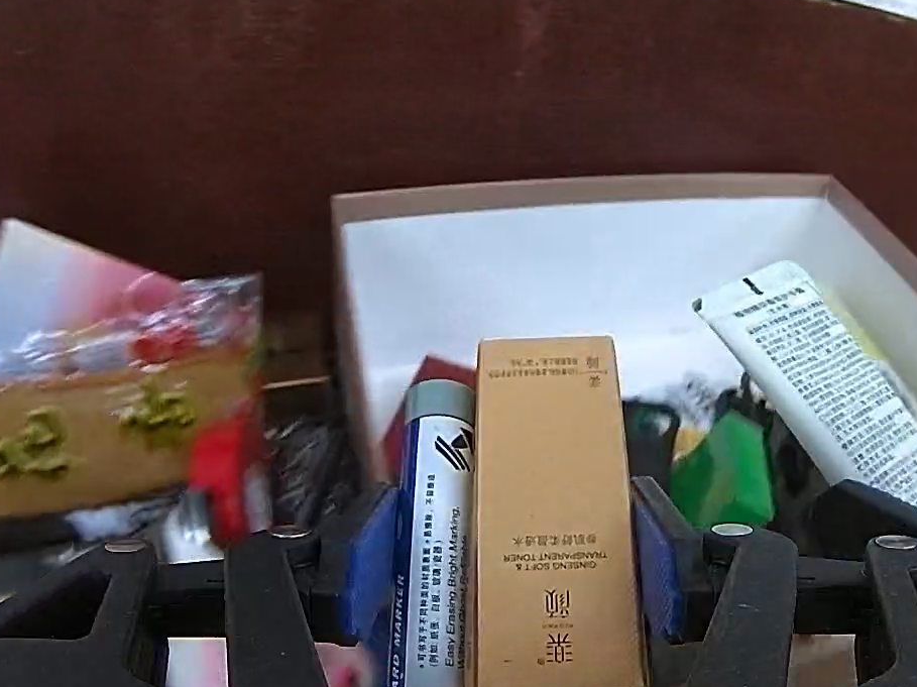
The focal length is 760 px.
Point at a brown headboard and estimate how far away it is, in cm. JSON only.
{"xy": [176, 114], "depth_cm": 32.3}
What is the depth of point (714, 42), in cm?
37.9
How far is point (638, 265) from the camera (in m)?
0.44
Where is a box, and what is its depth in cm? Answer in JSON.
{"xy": [552, 596], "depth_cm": 12.0}
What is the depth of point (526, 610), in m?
0.12
